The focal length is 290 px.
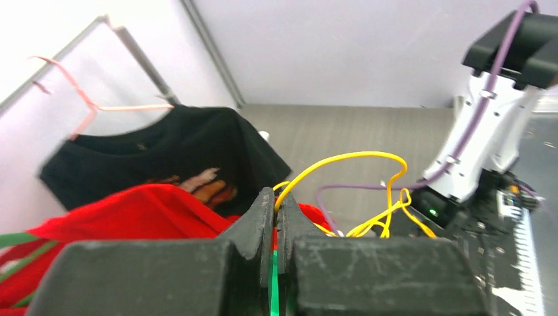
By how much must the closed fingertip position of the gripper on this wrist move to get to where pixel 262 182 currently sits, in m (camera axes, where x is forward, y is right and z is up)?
(0.424, -0.031, -0.028)

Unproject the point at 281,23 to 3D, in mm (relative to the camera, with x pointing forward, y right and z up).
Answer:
(794, 9, 382)

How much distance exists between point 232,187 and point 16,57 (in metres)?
0.47

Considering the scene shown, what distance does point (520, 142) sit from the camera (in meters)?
0.67

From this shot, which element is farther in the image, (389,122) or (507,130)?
(389,122)

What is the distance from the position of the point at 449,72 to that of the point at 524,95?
0.48 meters

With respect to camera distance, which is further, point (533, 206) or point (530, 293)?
point (533, 206)

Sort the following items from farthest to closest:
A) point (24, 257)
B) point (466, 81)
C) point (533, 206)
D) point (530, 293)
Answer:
point (466, 81), point (533, 206), point (530, 293), point (24, 257)

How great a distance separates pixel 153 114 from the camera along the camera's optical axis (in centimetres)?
77.0

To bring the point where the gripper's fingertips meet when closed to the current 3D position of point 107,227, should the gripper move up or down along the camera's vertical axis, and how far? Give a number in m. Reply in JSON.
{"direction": "down", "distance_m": 0.076}

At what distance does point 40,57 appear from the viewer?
0.41m

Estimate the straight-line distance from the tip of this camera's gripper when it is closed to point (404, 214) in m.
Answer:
0.35

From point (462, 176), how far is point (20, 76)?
63.7 cm

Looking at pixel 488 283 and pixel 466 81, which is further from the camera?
pixel 466 81

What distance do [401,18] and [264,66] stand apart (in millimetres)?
424

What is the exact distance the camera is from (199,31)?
0.88 metres

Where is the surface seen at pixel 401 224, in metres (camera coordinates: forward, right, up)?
(0.431, 0.187, -0.098)

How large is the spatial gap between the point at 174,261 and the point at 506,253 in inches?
27.87

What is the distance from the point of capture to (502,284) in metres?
0.52

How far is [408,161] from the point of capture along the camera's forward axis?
73.8 cm

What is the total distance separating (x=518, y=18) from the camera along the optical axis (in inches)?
13.22

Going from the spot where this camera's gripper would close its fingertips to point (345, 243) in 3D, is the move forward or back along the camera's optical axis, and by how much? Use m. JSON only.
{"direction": "back", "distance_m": 0.115}

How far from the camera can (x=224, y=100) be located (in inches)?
41.05

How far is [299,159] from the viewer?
850 millimetres

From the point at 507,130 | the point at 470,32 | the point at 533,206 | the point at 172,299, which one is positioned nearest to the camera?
the point at 172,299

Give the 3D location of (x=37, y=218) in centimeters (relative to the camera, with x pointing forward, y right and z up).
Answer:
(54.6, -46.9, -11.5)

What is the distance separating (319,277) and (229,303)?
0.048ft
